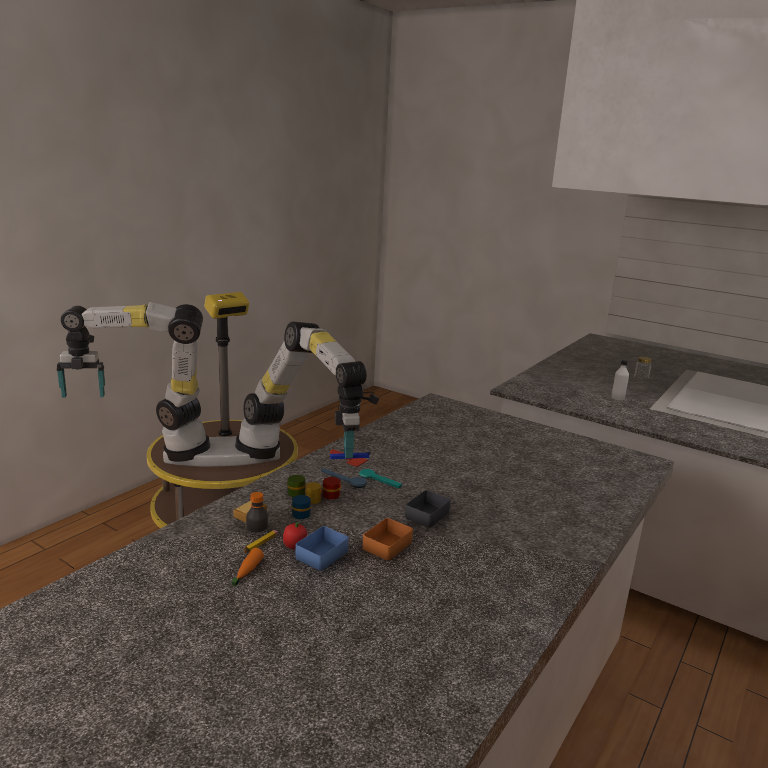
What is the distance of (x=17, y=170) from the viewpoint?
10.242ft

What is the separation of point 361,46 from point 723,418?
3575 mm

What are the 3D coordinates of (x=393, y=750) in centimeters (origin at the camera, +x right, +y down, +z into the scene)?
(1.9, 72.8, 134.0)

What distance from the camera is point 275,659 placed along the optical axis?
1.556m

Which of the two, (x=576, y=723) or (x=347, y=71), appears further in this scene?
(x=347, y=71)

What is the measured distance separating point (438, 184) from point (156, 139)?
7.472 ft

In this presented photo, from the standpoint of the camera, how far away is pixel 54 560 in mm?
3394

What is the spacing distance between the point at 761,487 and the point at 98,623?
8.610 feet

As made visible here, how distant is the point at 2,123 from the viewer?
3.022 m

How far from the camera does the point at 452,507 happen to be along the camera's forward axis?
7.398ft

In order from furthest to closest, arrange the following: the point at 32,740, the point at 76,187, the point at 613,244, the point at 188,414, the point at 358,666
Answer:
the point at 613,244 > the point at 76,187 > the point at 188,414 > the point at 358,666 > the point at 32,740

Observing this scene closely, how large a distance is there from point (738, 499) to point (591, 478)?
904 millimetres

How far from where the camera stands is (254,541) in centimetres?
198.2

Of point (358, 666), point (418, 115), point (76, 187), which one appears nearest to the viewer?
point (358, 666)

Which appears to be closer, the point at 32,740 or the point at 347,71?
the point at 32,740

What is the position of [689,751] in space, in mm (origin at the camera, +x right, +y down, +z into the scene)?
(1134, 1364, 2503)

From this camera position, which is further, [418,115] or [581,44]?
[418,115]

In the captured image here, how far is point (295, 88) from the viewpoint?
444.4cm

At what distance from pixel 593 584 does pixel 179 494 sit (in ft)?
4.787

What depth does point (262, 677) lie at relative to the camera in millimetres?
1503

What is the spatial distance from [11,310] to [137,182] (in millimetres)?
956

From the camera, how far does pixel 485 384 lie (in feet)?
17.802

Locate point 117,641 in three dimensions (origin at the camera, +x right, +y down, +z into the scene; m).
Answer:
(-0.626, 0.605, 1.584)
